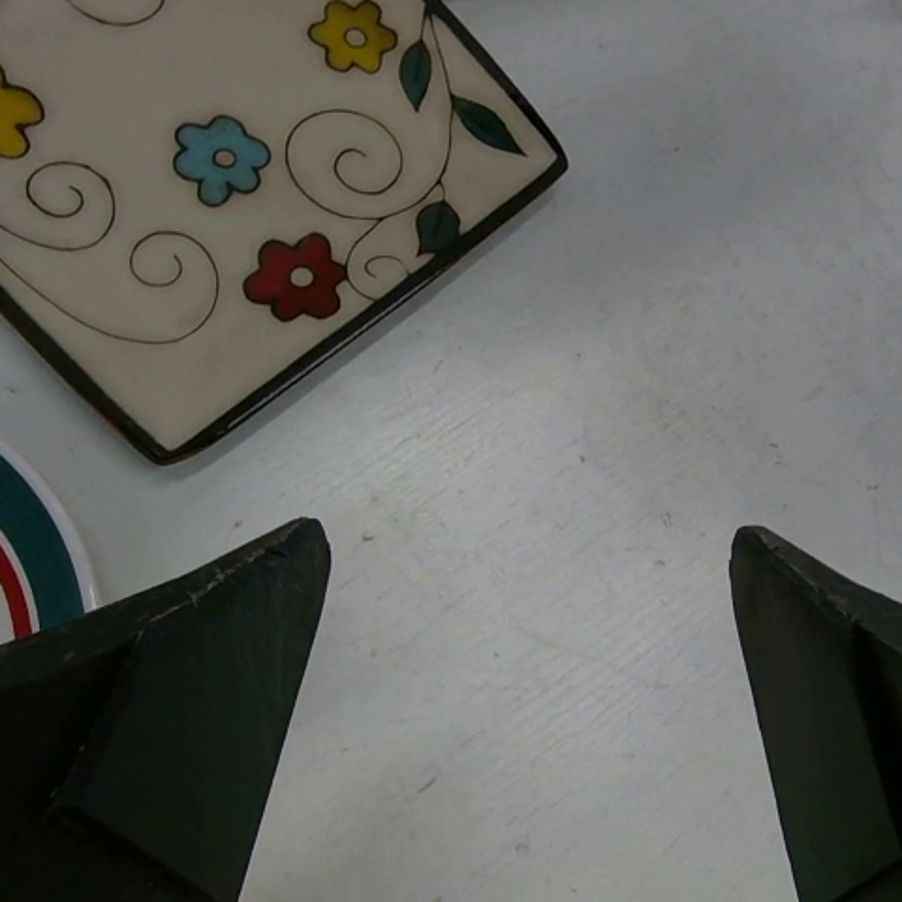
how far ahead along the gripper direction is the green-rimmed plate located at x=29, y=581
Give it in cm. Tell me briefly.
3.6 cm ahead.
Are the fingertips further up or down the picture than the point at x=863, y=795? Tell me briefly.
The fingertips are further up in the picture.
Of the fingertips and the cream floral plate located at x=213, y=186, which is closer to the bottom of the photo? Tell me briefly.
The fingertips are closer to the bottom edge than the cream floral plate located at x=213, y=186.
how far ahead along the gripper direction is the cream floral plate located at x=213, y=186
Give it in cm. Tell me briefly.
17.9 cm ahead.
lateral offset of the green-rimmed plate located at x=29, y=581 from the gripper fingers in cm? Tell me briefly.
Should be 16.5 cm to the left.
